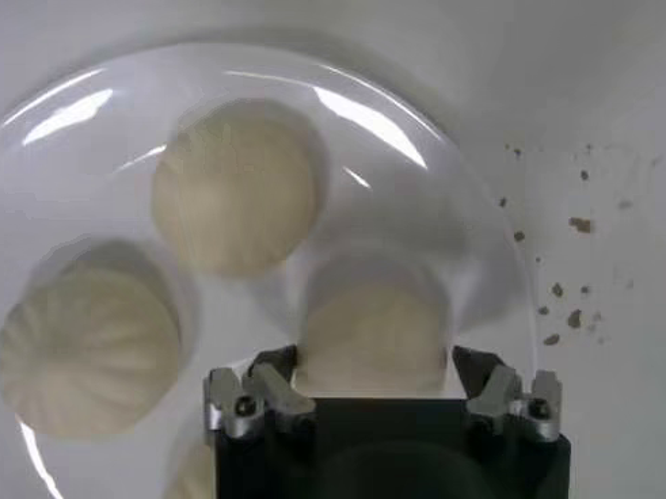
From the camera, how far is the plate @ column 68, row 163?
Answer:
0.224m
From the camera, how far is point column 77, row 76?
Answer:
0.214m
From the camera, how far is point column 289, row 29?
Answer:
0.242m
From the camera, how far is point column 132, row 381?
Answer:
0.211m
